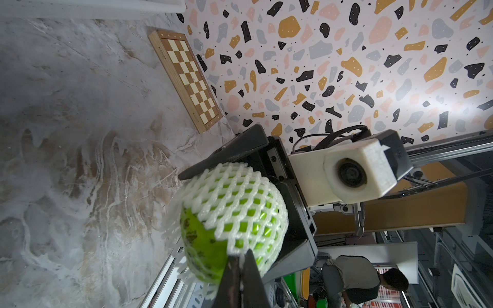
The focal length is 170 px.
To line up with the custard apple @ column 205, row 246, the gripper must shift left.
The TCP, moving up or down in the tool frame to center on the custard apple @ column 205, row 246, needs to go 0.3 cm up.
